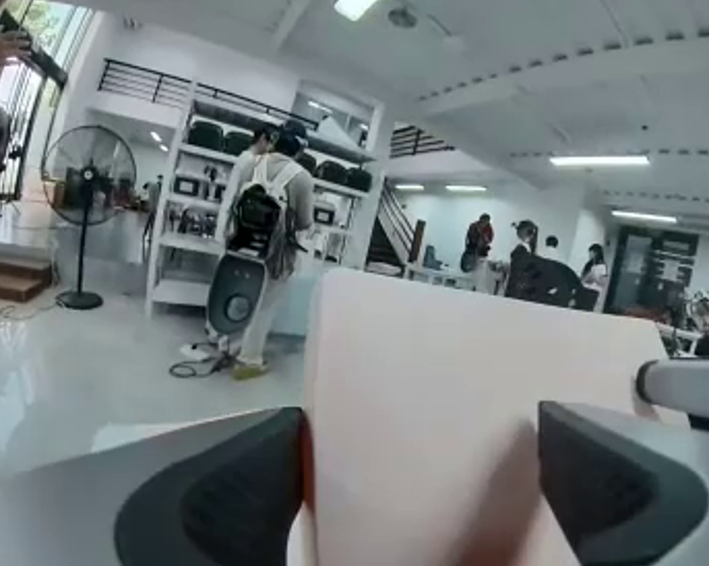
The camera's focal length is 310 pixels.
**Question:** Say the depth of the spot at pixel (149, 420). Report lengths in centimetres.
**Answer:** 138 cm

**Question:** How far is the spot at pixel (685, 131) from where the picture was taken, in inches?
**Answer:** 72 in

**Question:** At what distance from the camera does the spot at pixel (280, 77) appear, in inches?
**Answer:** 248 in

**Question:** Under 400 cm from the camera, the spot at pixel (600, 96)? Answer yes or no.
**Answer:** Yes

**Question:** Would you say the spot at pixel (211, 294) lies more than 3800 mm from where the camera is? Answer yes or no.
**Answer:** No

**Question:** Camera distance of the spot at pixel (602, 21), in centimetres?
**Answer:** 126 cm

